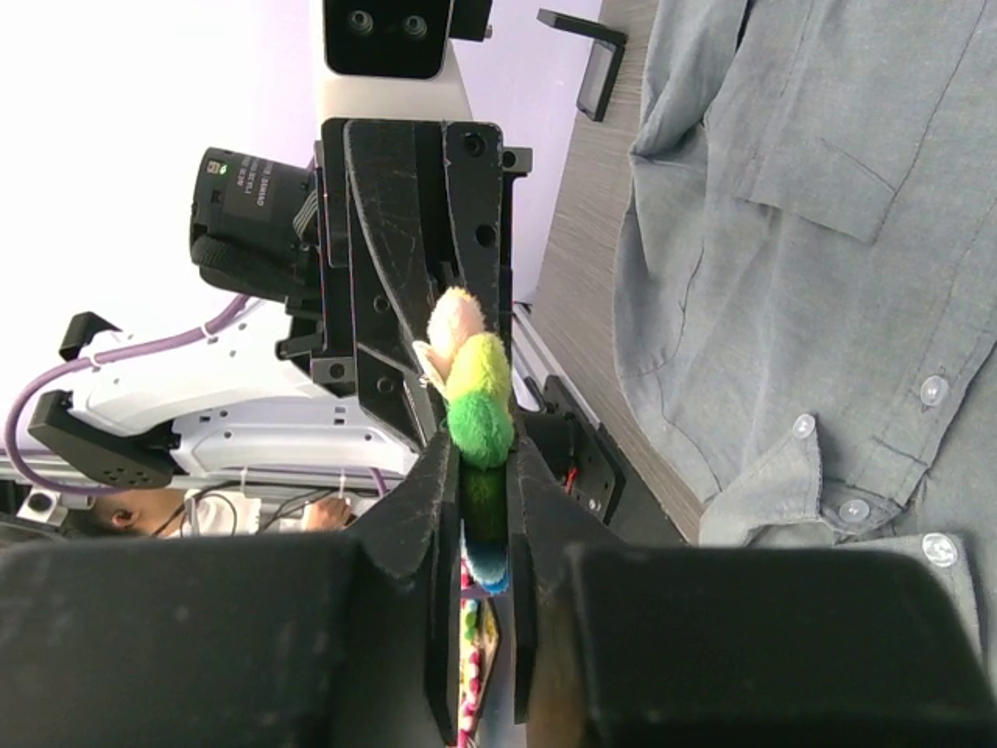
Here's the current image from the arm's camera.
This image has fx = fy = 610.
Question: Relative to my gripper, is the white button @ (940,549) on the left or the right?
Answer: right

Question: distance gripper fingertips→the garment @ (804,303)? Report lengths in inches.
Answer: 8.4in

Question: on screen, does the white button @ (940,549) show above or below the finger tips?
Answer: below

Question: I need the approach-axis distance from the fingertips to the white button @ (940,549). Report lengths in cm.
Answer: 0.5cm

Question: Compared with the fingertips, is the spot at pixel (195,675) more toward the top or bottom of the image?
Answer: bottom

